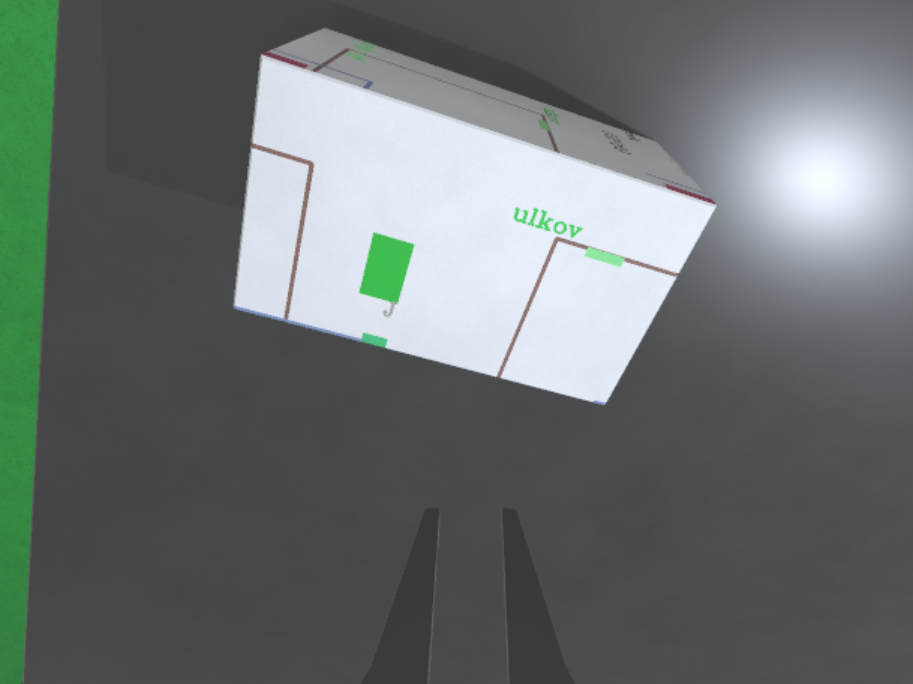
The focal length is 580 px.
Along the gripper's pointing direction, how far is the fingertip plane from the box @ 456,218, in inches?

3.9 in

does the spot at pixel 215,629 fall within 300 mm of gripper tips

no

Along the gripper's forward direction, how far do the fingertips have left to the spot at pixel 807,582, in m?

0.175 m

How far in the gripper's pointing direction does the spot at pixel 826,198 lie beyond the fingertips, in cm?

17.8 cm

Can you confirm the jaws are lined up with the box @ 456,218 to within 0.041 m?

yes

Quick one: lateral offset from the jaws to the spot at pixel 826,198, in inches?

right by 6.5 in

